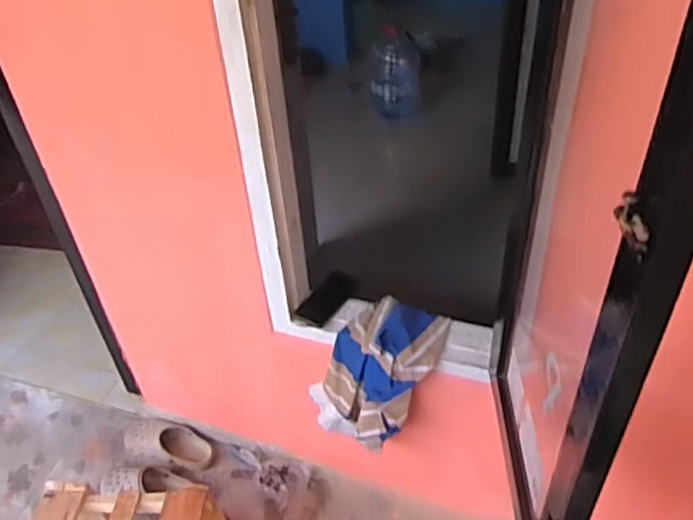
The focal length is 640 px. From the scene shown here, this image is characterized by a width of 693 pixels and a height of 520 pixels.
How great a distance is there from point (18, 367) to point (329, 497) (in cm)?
119.8

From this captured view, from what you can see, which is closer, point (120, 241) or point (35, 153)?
point (35, 153)

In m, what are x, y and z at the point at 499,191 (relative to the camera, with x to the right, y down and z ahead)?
(0.457, -0.204, 1.911)

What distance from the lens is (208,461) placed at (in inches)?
68.84

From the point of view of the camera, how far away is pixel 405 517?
1596mm

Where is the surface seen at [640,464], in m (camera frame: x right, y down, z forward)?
(0.623, 0.435, 1.354)

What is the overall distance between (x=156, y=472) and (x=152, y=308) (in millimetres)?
457

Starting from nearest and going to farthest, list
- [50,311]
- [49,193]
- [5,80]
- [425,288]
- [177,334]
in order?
[5,80]
[49,193]
[177,334]
[425,288]
[50,311]

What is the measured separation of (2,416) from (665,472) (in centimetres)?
182.4

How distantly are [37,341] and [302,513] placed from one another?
3.816 ft

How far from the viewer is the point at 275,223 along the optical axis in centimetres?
121.7

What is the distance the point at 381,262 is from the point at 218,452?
746mm

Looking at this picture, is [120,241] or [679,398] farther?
[120,241]

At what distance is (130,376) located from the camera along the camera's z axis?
179.1 cm

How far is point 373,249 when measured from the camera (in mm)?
2035

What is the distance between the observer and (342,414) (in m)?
1.401

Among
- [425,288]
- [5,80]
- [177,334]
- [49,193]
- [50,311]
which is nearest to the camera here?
[5,80]

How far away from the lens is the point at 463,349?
1.269 m

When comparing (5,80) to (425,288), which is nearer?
(5,80)

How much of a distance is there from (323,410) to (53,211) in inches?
29.13

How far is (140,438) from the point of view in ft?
5.885

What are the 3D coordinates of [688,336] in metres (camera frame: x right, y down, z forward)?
(0.617, 0.138, 1.153)

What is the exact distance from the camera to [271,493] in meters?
1.643
